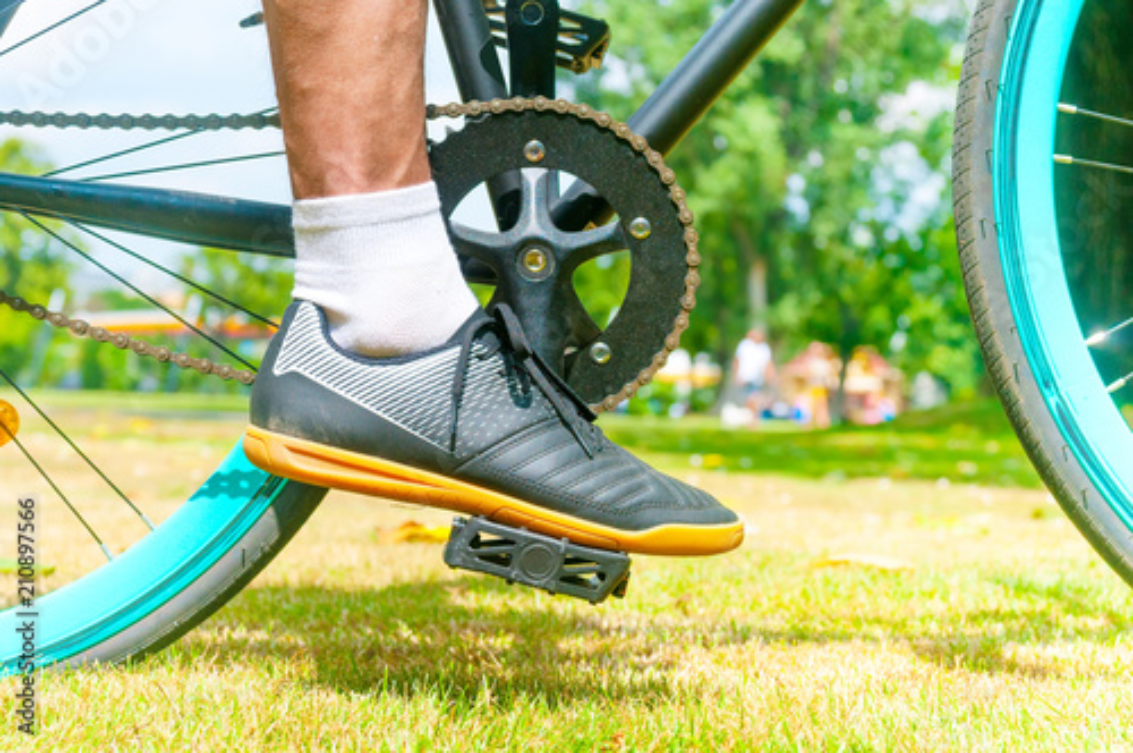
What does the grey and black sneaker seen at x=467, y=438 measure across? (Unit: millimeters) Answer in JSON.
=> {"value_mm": 119}
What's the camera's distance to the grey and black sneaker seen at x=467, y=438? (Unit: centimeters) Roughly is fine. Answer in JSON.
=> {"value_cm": 95}
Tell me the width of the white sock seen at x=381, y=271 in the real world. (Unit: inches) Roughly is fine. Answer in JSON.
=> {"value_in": 4}
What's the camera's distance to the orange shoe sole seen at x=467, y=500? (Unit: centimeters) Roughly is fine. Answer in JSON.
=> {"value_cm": 95}
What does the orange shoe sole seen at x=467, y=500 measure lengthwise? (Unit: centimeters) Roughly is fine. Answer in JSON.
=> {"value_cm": 29}
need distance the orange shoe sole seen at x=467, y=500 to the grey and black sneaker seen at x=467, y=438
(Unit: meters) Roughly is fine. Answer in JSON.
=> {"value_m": 0.04}
